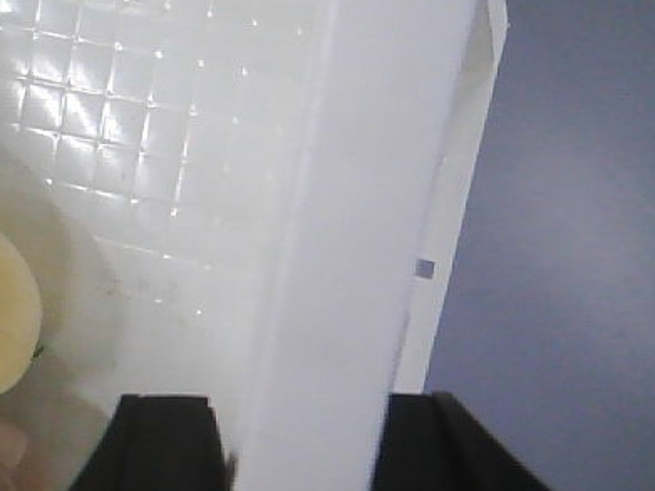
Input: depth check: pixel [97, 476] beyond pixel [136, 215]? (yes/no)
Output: No.
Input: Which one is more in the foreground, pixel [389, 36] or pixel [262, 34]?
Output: Pixel [389, 36].
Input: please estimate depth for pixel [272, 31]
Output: 32.1 cm.
